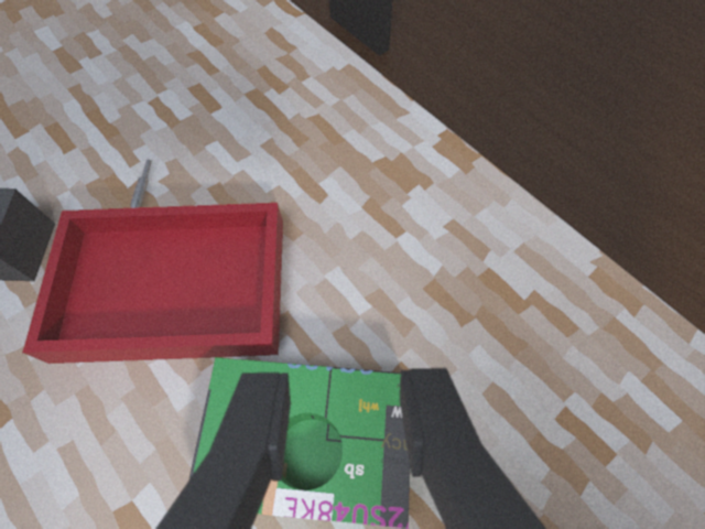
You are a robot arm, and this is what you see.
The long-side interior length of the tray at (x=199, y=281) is 13.0 cm.
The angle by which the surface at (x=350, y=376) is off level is 0°.
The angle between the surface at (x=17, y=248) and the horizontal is 90°.
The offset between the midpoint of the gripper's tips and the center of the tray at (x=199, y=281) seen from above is 15.6 cm.
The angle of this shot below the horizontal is 64°.
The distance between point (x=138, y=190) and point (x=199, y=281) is 9.1 cm.
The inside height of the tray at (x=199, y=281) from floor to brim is 1.9 cm.
